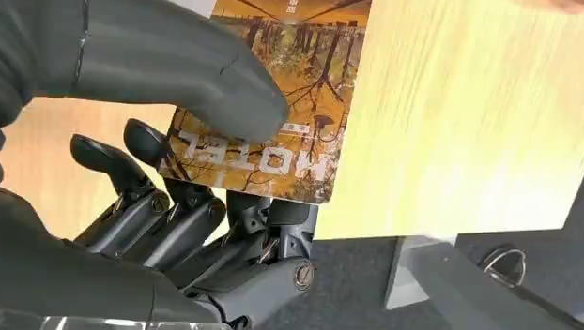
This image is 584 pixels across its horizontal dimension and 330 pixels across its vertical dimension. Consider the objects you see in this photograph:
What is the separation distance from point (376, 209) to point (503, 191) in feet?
0.504

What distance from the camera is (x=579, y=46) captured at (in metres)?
0.367

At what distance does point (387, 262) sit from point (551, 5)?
1289 millimetres

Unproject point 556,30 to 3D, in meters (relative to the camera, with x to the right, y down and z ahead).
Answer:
(0.218, -0.111, 0.344)

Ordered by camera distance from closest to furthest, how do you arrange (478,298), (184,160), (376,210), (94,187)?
(184,160) → (94,187) → (376,210) → (478,298)

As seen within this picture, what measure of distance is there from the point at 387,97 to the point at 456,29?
0.238 ft

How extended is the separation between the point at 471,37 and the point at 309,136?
23.3 cm

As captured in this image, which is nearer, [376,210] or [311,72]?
[311,72]

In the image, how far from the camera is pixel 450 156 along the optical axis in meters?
0.327

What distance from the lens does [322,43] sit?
13.1 cm

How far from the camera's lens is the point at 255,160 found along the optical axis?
0.122 m

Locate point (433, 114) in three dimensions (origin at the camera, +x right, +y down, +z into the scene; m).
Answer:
(0.104, -0.037, 0.304)

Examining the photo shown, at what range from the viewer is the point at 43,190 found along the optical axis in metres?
0.196

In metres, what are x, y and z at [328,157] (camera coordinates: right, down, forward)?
(0.011, -0.002, 0.120)

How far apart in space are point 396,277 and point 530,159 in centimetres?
127.0

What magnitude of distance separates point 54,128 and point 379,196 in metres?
0.214

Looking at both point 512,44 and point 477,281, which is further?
point 477,281

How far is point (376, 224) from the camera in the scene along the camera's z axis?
1.015 ft

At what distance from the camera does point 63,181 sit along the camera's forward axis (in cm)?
19.9

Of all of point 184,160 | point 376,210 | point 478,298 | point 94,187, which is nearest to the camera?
point 184,160

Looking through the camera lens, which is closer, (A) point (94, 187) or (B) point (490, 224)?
(A) point (94, 187)

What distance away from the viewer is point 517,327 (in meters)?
1.192

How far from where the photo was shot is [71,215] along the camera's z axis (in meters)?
0.205
